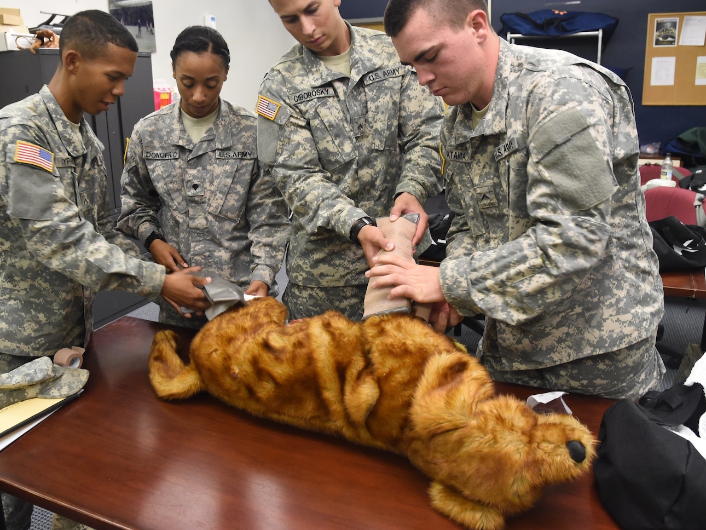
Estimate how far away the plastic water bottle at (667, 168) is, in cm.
465.2
